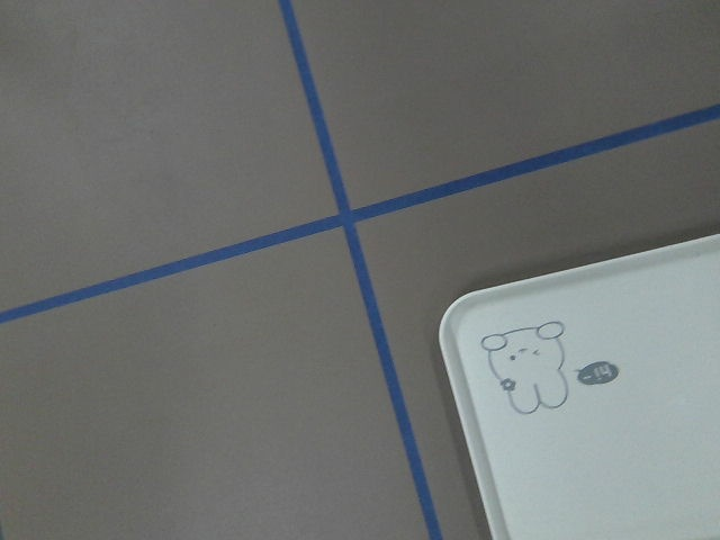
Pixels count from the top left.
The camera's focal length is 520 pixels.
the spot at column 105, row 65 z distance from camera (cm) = 45.3
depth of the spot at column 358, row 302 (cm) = 41.6
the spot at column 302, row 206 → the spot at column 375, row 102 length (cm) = 9.9
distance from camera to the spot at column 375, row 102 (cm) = 40.8
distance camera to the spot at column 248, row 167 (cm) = 43.0
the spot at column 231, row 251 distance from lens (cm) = 43.1
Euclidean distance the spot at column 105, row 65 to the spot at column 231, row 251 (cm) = 20.0
